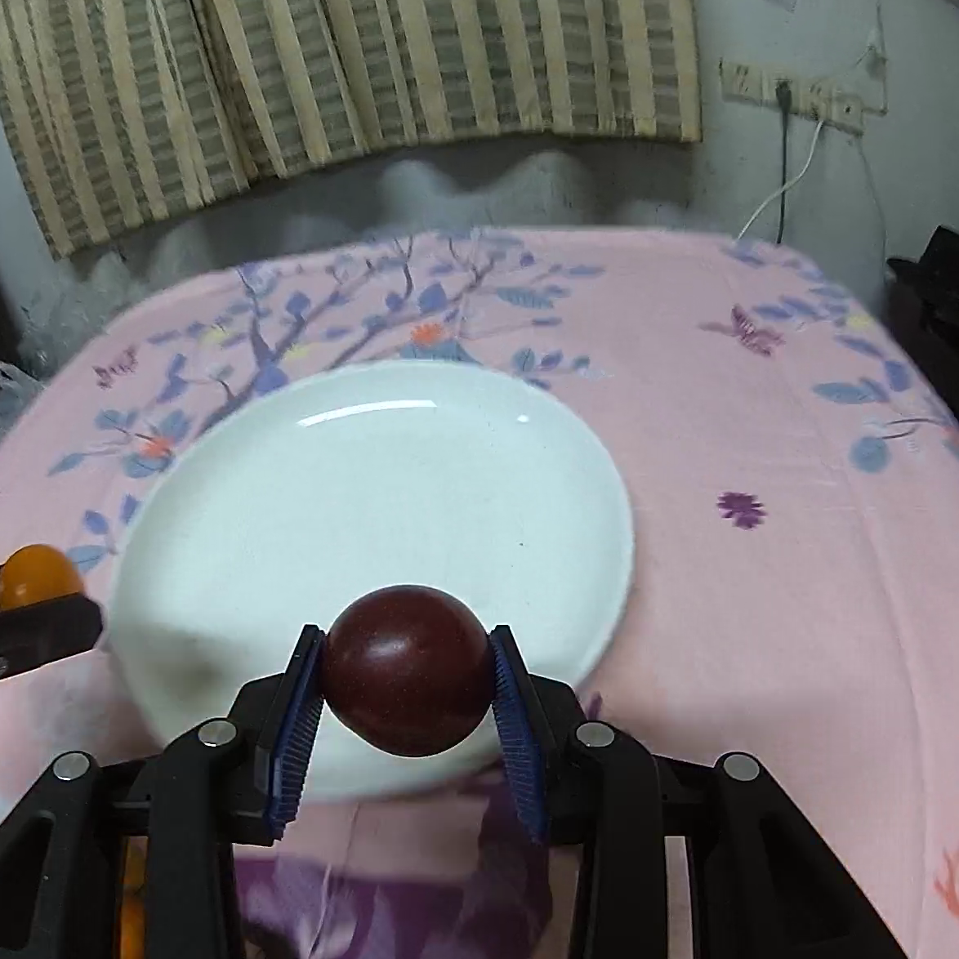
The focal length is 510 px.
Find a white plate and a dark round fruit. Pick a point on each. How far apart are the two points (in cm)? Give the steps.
White plate: at (357, 481), depth ≈ 28.4 cm
Dark round fruit: at (407, 665), depth ≈ 9.8 cm
Offset across the image ≈ 5.6 cm
Depth offset = 28.4 − 9.8 = 18.6 cm
Total distance = √(offset across the image² + depth offset²) = √(5.6² + 18.6²) = 19.4 cm
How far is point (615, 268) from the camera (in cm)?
40.9
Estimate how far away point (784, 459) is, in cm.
23.1
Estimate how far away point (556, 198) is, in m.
0.79
